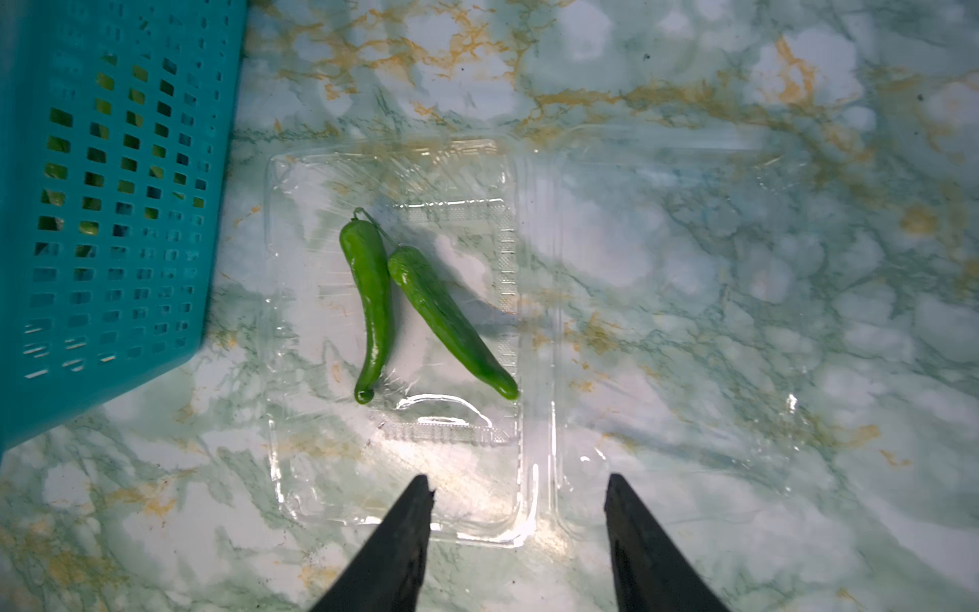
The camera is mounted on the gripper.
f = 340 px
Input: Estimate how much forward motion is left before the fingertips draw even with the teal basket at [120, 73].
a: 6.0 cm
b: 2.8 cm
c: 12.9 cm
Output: c: 12.9 cm
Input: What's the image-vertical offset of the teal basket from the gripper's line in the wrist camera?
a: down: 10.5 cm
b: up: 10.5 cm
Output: b: up: 10.5 cm
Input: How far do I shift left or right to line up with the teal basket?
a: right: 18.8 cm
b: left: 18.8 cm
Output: b: left: 18.8 cm
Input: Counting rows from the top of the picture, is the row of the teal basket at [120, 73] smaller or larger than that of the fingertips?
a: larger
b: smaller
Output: b: smaller
